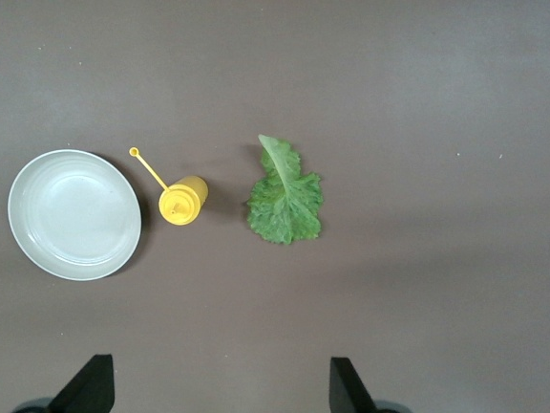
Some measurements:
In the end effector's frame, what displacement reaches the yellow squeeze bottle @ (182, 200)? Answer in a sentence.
Relative to the jaws and in their own frame, the yellow squeeze bottle @ (182, 200) is 6.2 centimetres to the left, 6.4 centimetres up and 26.2 centimetres forward.

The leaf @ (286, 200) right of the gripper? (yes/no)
yes

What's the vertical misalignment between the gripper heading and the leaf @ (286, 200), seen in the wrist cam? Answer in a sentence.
Seen from the wrist camera, the leaf @ (286, 200) sits off the gripper axis vertically, at 6.0 centimetres up.

